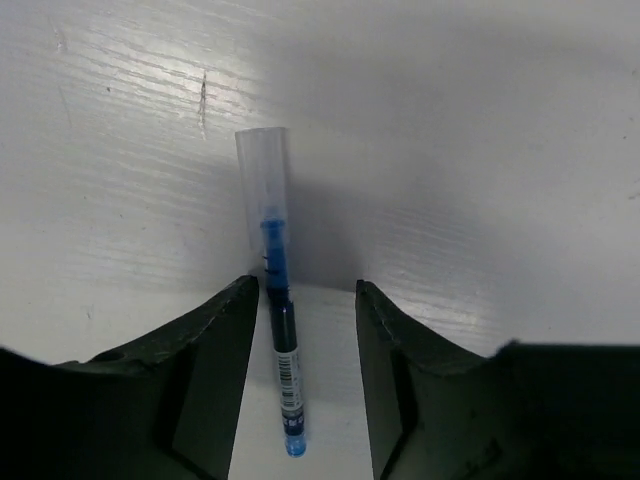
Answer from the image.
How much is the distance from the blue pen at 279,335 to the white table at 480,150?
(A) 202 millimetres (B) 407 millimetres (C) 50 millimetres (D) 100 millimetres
D

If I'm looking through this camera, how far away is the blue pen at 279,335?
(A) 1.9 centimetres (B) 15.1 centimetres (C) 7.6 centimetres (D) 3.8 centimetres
B

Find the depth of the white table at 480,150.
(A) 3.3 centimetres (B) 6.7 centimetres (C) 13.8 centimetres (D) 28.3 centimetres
C

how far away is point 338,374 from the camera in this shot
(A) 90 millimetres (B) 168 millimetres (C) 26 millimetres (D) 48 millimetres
B

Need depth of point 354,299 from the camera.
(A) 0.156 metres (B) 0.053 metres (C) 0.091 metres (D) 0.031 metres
A

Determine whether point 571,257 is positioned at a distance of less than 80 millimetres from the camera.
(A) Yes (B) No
B

